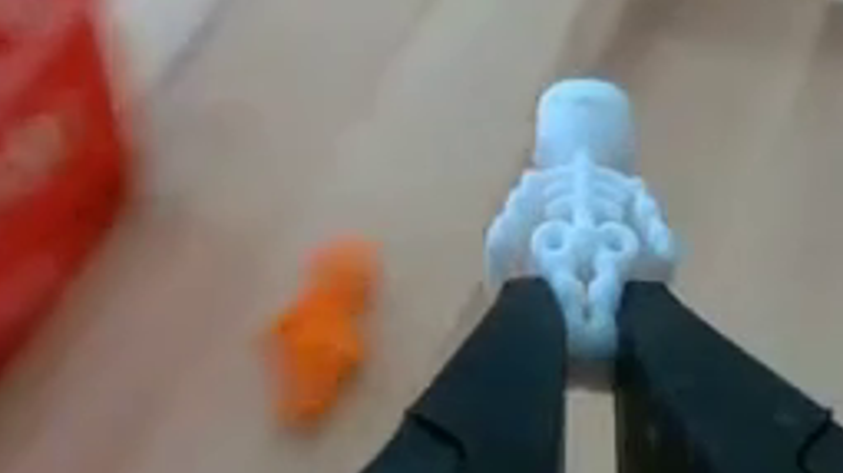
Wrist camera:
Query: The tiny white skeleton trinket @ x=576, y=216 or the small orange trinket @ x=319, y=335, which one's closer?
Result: tiny white skeleton trinket
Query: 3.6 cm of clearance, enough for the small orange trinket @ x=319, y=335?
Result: yes
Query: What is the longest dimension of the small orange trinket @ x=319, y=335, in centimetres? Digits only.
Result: 3.7
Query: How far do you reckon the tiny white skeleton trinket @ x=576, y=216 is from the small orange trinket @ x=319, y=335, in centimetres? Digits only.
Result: 10.2
